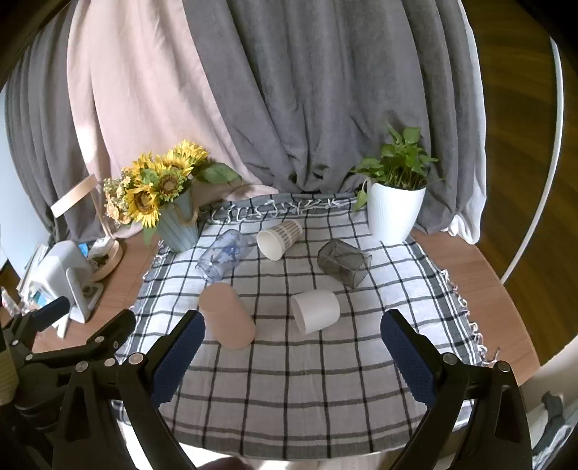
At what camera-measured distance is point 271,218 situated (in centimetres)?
62.9

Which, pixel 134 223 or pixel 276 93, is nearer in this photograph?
pixel 276 93

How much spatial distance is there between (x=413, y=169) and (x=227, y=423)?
0.55 m

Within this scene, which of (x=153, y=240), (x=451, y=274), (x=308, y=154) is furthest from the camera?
(x=153, y=240)

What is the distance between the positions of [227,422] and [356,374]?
0.686ft

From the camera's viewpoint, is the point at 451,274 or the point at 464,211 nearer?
the point at 451,274

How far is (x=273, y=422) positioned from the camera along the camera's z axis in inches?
9.64

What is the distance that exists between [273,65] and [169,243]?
0.52 meters

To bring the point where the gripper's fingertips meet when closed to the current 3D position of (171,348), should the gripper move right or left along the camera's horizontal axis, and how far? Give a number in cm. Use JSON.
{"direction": "left", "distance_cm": 5.2}

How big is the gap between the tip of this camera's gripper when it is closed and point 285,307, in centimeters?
28.5

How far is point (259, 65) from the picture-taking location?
38.5cm

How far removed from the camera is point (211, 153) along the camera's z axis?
533 millimetres

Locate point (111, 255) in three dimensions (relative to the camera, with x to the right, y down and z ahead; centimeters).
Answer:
(-57.6, 2.3, 53.8)

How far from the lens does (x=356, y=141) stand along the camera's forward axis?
0.55 meters

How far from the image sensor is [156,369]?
6.4cm

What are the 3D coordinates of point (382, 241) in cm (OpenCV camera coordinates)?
(22.3, -1.6, 51.7)

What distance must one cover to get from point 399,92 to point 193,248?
0.65m

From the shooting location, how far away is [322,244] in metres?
0.53

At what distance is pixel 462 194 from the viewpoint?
16.95 inches

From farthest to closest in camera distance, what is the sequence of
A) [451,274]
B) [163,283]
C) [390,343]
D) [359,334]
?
[163,283]
[451,274]
[359,334]
[390,343]

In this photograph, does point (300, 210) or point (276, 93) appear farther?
point (300, 210)

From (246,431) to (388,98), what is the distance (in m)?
0.69

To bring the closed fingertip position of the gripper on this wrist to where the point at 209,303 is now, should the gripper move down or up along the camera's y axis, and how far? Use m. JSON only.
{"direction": "down", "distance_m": 0.042}

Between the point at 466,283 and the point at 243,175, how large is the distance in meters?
0.68

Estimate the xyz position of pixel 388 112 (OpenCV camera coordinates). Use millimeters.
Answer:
(229, -322, 422)

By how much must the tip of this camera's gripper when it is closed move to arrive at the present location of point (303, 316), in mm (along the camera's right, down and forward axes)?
(16, 64, 188)

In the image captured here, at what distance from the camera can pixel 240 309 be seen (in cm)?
31.6
